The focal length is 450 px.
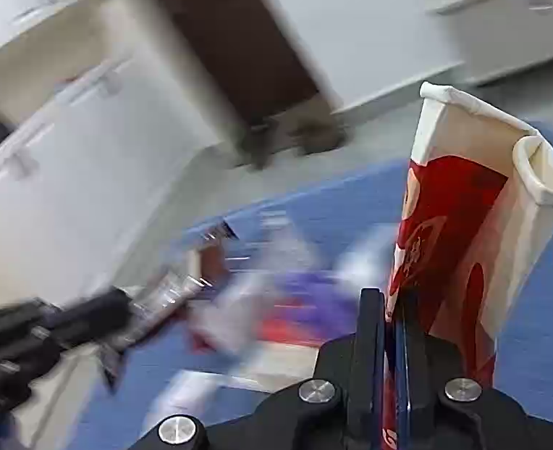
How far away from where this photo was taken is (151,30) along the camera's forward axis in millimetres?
2391

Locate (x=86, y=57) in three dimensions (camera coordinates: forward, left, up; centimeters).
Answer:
(237.6, 119.0, 94.0)

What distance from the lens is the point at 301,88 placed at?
8.271 feet

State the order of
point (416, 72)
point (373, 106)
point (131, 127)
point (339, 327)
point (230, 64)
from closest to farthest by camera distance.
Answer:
point (339, 327)
point (416, 72)
point (373, 106)
point (131, 127)
point (230, 64)

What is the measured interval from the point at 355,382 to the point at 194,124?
2.747 metres

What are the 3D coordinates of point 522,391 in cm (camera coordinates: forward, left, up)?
(22.7, -14.2, -10.5)

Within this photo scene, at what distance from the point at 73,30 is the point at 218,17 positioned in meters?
0.903

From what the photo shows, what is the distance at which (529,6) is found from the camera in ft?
3.362

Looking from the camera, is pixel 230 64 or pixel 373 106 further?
pixel 230 64

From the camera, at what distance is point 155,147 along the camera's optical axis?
8.123 ft

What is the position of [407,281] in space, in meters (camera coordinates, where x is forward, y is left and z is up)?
(0.118, -0.036, -0.016)

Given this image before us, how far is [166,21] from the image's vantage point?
2479 mm

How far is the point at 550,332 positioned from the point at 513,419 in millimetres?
220

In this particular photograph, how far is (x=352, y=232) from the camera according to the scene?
1.519ft

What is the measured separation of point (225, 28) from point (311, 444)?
2.656 m

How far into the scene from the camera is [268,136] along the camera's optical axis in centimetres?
242.0

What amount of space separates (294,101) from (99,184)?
123.7 cm

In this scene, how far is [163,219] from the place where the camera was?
95.31 inches

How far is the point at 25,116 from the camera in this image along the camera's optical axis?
203.0cm

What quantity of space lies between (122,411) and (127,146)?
79.77 inches

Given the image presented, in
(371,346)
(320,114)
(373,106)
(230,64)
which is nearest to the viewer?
(371,346)

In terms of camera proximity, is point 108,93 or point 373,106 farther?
point 108,93

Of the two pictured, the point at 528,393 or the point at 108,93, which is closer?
the point at 528,393
